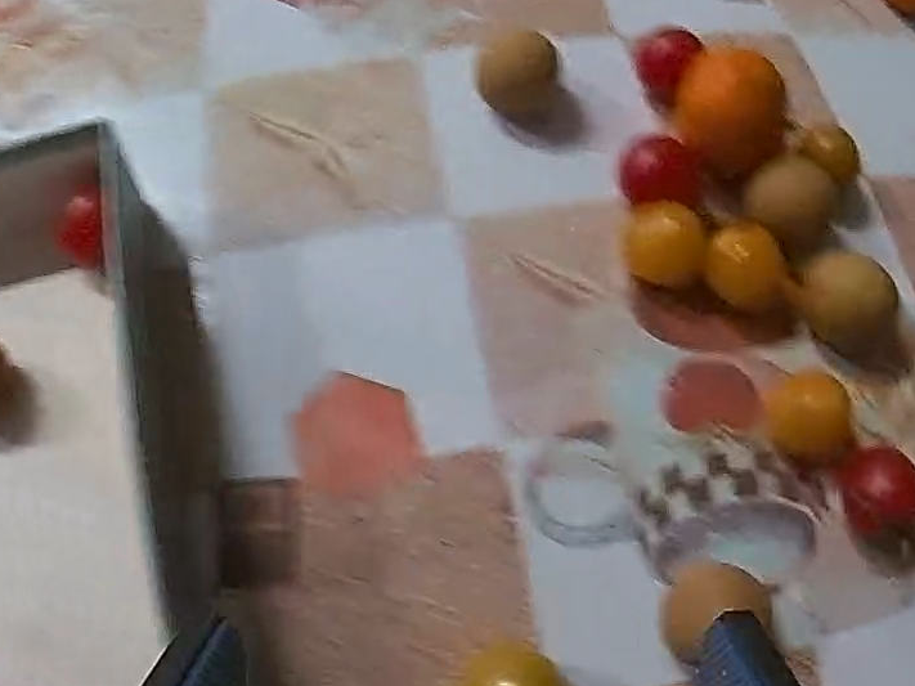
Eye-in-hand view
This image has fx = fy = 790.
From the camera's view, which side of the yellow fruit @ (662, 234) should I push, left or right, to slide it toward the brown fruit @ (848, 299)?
Left

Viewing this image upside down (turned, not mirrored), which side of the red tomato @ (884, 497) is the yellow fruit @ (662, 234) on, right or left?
Right

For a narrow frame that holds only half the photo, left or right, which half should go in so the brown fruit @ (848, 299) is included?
Right

